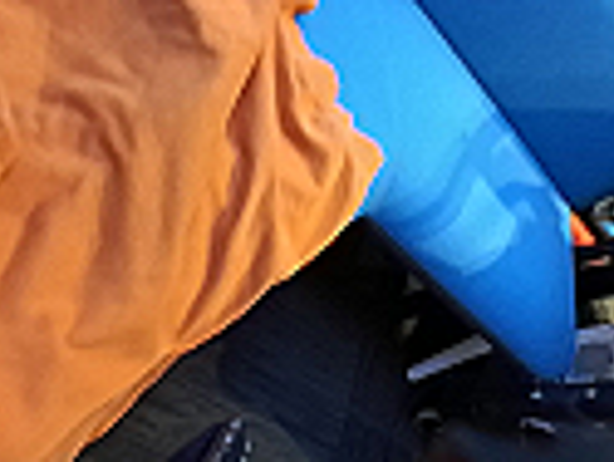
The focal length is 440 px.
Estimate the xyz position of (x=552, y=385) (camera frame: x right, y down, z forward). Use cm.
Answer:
(49.8, 31.4, 88.3)

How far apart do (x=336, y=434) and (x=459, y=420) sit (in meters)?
0.29

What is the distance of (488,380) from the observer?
999mm

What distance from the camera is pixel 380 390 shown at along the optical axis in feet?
3.66

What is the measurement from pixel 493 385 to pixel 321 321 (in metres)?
0.42

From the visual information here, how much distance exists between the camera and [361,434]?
40.16 inches

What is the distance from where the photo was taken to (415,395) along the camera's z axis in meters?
1.18

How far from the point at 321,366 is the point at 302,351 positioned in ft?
0.21

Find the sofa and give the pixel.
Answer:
[474, 213]

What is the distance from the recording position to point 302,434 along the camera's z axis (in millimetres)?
924

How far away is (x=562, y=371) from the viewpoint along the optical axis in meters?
0.93

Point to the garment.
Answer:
[76, 223]

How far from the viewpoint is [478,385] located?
1.01 meters

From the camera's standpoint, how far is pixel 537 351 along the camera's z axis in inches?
35.81

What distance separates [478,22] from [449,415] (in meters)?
0.86

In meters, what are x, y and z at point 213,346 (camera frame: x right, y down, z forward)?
(-0.188, 0.234, 0.881)
